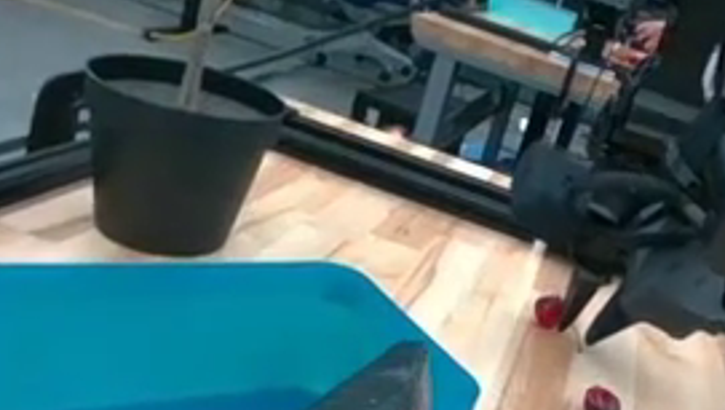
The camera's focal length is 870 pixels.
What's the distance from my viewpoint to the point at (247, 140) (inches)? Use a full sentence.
The point at (247, 140) lies at roughly 21.6 in from the camera.

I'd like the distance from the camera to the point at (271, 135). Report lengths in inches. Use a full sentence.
The range from the camera to the point at (271, 135) is 22.4 in.

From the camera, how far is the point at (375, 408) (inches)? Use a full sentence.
The picture puts the point at (375, 408) at a depth of 3.3 in.

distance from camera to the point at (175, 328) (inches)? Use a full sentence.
The point at (175, 328) lies at roughly 16.1 in from the camera.

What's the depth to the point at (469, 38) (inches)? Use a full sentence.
Along the camera's viewing axis, the point at (469, 38) is 84.3 in out.

